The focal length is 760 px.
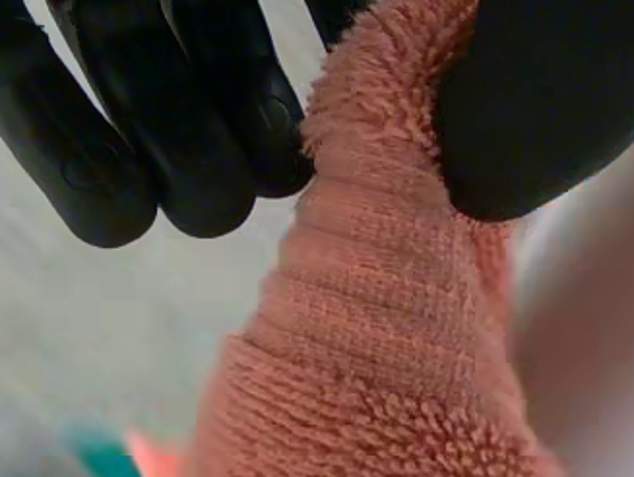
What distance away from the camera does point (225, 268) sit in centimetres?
56.7

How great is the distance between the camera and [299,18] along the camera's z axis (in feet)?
1.895

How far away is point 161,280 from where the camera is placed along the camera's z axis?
551 mm

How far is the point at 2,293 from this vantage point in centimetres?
51.6

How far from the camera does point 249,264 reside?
0.572 metres

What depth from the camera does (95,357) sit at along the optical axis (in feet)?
1.767

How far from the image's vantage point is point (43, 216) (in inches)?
20.57

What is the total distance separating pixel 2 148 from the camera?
0.512 m

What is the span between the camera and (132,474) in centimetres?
29.5
